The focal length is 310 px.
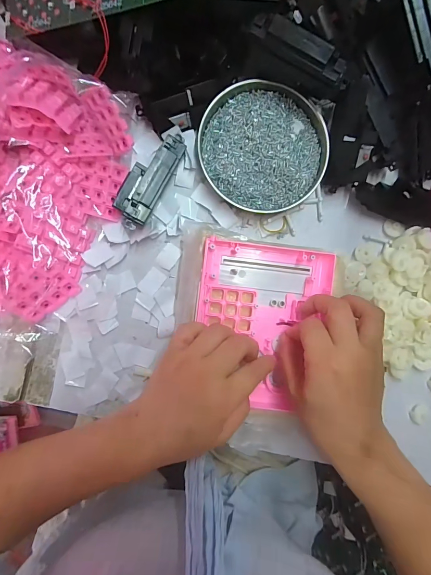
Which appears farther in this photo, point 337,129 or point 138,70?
point 337,129

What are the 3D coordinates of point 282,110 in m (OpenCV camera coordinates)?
(0.072, -0.189, 0.332)

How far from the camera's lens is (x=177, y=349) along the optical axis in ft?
0.900

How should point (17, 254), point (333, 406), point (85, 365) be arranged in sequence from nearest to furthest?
point (333, 406) < point (17, 254) < point (85, 365)

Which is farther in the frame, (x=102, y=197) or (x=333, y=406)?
(x=102, y=197)

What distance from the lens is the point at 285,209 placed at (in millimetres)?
343

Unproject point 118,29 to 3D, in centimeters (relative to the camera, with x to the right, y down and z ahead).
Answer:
(-8.3, -22.0, 26.6)

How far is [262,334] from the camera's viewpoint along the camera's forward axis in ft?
1.059

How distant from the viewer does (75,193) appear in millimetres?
324

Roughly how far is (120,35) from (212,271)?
0.219 meters

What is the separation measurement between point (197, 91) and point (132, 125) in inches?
3.12

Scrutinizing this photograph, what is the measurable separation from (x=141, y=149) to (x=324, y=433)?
13.09 inches

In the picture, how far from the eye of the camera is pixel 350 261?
0.359 meters

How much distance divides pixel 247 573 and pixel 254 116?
1.326 feet

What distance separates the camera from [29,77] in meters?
0.290

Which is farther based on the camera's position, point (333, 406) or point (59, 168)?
point (59, 168)

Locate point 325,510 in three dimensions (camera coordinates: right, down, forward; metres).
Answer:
(0.211, 0.427, 0.595)

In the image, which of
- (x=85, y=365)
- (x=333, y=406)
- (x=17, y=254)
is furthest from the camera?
(x=85, y=365)

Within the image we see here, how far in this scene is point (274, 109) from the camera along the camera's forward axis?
32.4 cm

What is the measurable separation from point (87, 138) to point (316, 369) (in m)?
0.316

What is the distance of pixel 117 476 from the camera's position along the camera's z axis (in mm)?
252

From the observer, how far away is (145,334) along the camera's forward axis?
1.138 feet

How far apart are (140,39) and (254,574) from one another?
0.439 metres
